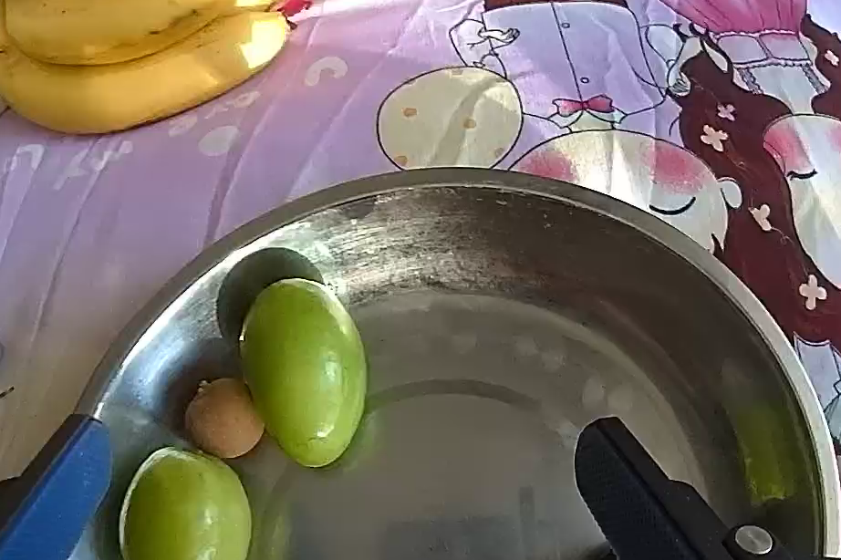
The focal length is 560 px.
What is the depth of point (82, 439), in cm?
9.5
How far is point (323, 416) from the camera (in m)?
0.152
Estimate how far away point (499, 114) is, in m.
0.218
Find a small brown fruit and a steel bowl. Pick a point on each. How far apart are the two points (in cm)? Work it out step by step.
Small brown fruit: at (223, 418), depth ~ 16.4 cm
Steel bowl: at (511, 213), depth ~ 17.3 cm
Offset in the image plane ~ 11.0 cm
Depth offset = 17.3 - 16.4 = 0.9 cm
Straight-line distance = sqrt(offset in the image plane**2 + depth offset**2) = sqrt(11.0**2 + 0.9**2) = 11.0 cm
